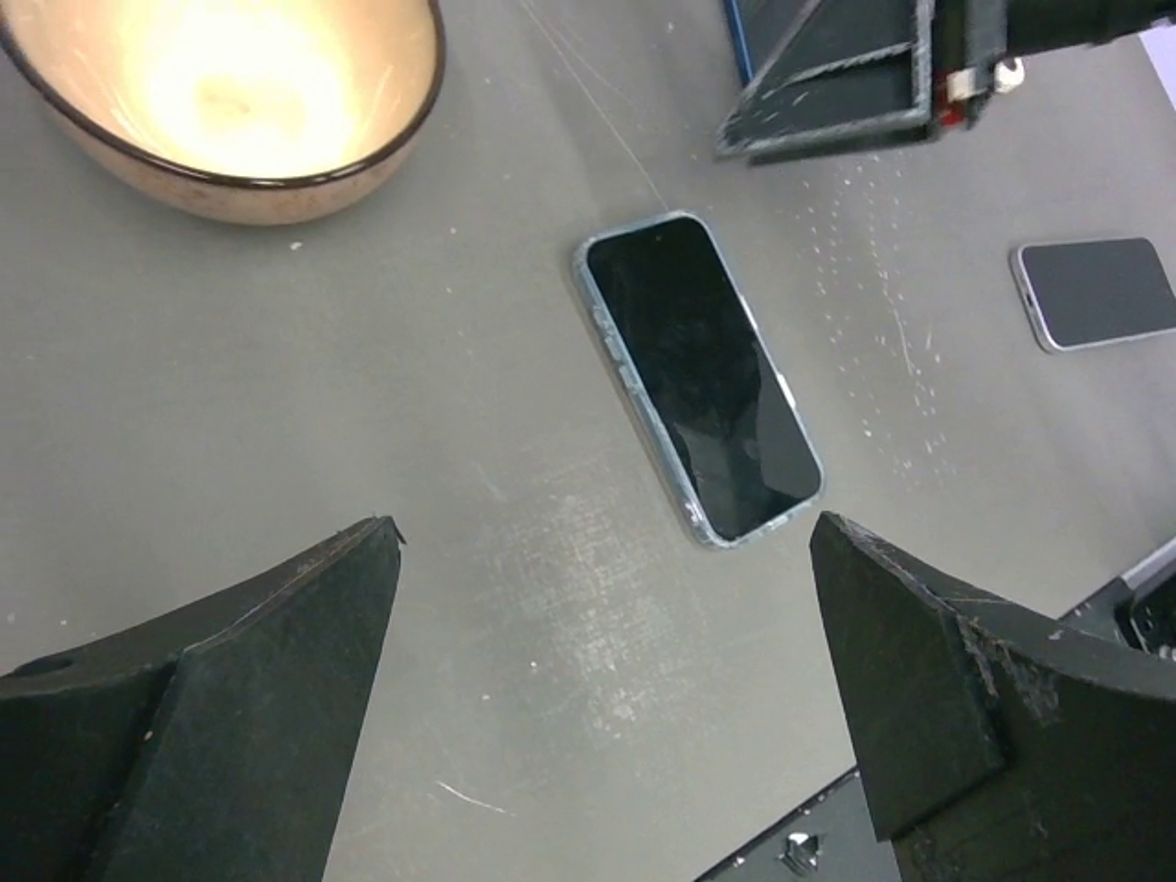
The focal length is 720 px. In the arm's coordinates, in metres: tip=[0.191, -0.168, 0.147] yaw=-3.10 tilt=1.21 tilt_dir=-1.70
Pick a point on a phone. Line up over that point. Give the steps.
Phone: pixel (704, 384)
Going straight down, the gripper lands at: (461, 592)
Offset right in the picture: about 0.101 m
Offset up in the picture: about 0.094 m
Picture right, in the arm's axes = (cos(yaw), sin(yaw)) = (cos(-3.10), sin(-3.10)) = (-0.999, -0.042)
Picture up, in the arm's axes = (-sin(yaw), cos(yaw)) = (0.042, -0.999)
Move = offset right * picture right + offset up * picture up = 0.101 * (-0.999, -0.042) + 0.094 * (0.042, -0.999) = (-0.097, -0.098) m
New position = tip + move = (0.191, -0.168) + (-0.097, -0.098) = (0.094, -0.266) m
Length of the move = sqrt((-0.097)^2 + (-0.098)^2) = 0.138 m
Lined up to begin with (within 0.02 m)? 0.138 >= 0.02, so no
